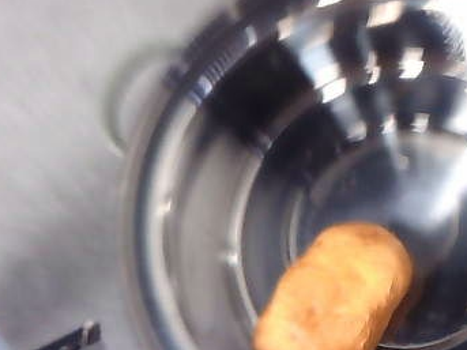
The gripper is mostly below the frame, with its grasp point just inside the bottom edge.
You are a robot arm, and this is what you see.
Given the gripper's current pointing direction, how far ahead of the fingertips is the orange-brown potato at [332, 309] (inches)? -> about 5.1 inches
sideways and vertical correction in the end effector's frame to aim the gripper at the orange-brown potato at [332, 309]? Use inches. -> right 0.2 inches and down 2.6 inches
